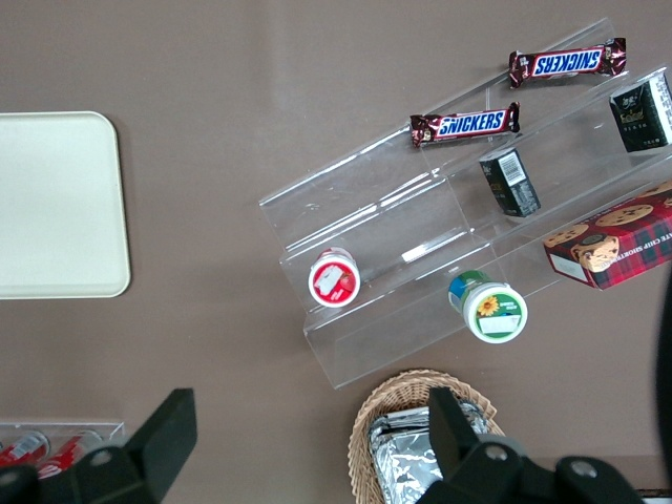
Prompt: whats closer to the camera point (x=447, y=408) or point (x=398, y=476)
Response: Point (x=447, y=408).

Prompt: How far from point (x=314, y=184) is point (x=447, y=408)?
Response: 462mm.

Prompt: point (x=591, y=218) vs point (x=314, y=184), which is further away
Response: Point (x=314, y=184).

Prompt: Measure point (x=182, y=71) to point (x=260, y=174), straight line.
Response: 163mm.

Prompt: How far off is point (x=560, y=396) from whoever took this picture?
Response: 619mm.

